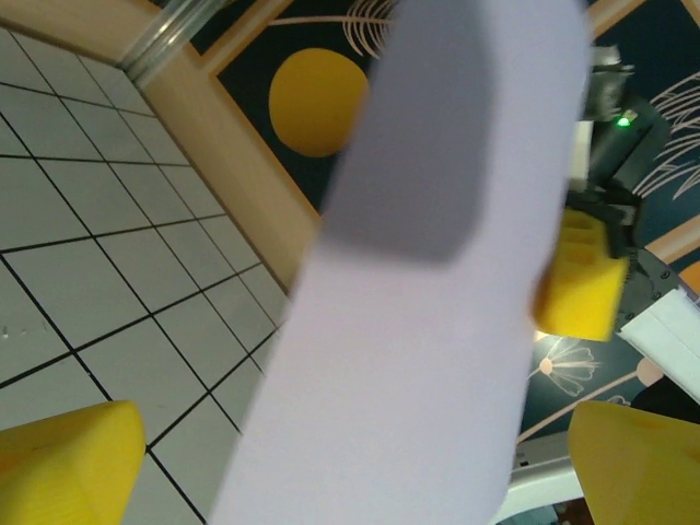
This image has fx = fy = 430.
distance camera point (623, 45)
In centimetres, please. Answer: About 61.6 cm.
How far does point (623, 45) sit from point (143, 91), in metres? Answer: About 0.776 m.
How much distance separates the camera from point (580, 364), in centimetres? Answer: About 64.7 cm.
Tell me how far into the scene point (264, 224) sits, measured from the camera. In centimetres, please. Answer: About 78.6 cm.
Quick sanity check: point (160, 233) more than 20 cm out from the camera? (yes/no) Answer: Yes.
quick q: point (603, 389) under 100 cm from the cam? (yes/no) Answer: Yes.
